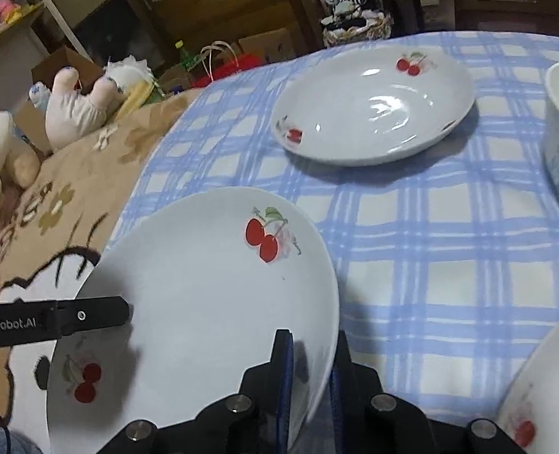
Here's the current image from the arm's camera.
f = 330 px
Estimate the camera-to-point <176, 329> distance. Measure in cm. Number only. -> 17.8
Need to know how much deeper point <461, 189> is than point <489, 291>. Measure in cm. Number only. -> 4.3
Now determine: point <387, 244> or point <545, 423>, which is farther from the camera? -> point <387, 244>
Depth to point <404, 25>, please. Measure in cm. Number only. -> 121.6
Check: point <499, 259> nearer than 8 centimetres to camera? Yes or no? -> No.
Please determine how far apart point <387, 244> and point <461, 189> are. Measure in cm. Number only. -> 6.6
